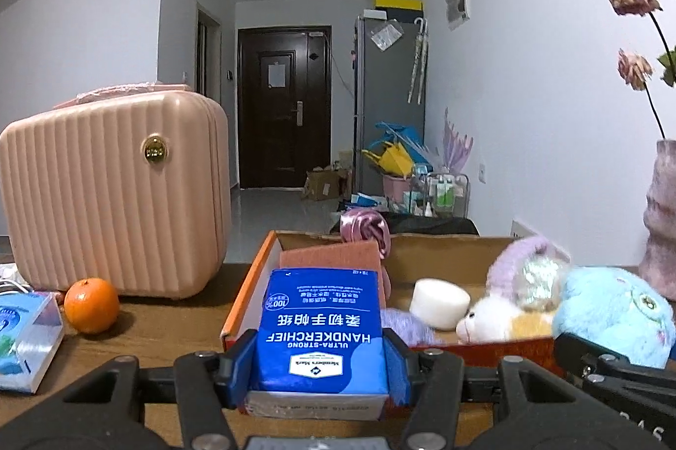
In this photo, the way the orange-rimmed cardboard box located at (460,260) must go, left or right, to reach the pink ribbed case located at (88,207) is left.
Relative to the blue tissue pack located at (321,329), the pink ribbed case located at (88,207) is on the left in the image.
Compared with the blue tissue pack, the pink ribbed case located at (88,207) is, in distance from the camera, farther.
